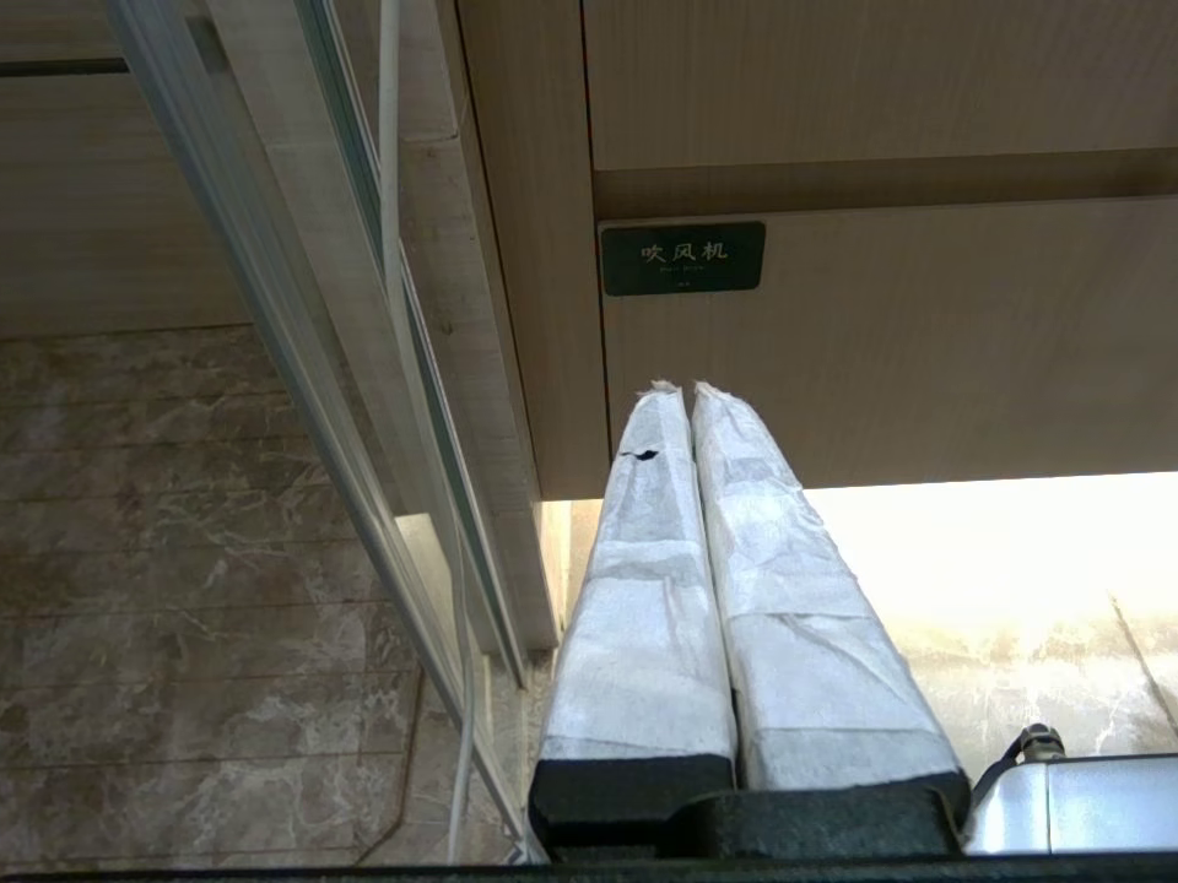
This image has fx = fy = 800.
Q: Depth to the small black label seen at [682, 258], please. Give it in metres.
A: Roughly 0.488 metres.
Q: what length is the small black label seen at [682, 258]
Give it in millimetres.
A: Roughly 101 millimetres.
